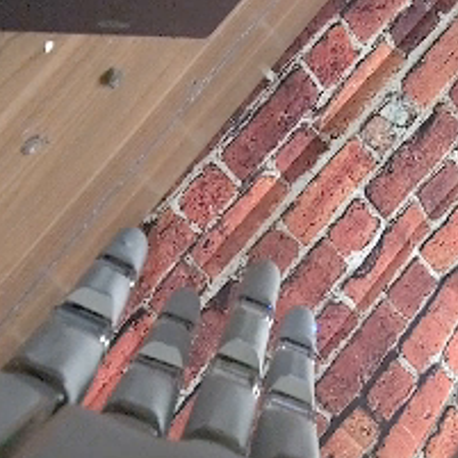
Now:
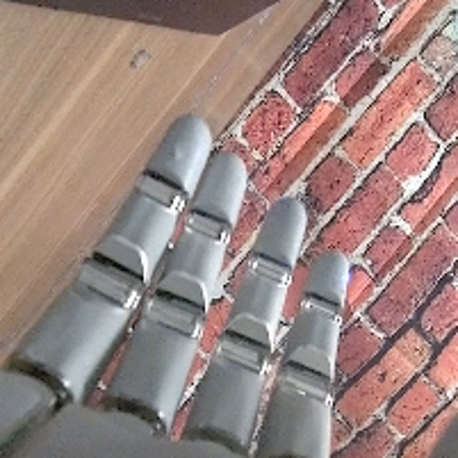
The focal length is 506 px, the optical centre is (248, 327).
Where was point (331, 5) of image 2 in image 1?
[270, 83]
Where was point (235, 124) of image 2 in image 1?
[173, 196]
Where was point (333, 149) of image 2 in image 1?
[274, 223]
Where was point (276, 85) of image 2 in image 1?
[215, 158]
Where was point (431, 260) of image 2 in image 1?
[376, 336]
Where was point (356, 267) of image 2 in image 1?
hidden
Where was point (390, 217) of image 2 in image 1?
[334, 292]
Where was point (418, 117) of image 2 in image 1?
[358, 193]
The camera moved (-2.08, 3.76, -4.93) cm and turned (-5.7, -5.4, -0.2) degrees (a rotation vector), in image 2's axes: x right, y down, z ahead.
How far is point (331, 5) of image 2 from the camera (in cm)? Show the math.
In image 1: (270, 83)
Lens distortion: small, but non-square pixels can throw off triangulation
Depth by eye ≈ 79.4 cm
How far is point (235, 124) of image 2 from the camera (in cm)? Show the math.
In image 1: (173, 196)
Lens distortion: small, but non-square pixels can throw off triangulation
Depth by eye ≈ 80.3 cm
